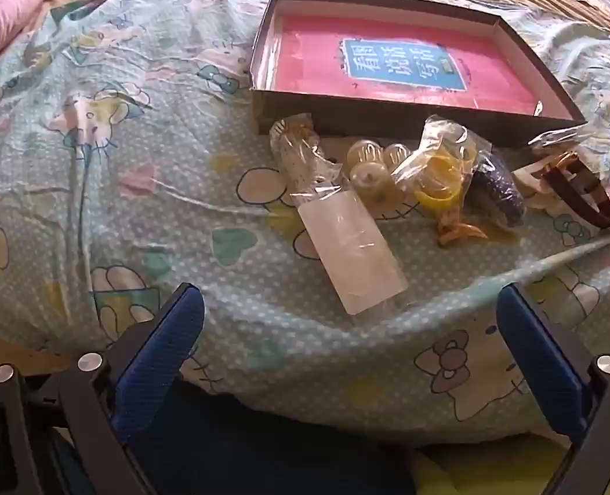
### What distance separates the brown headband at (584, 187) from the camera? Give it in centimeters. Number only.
22

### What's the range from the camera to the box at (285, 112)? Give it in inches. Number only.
10

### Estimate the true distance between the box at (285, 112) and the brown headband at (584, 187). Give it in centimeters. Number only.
25

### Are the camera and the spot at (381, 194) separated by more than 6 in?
Yes

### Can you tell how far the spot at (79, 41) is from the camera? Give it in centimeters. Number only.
33

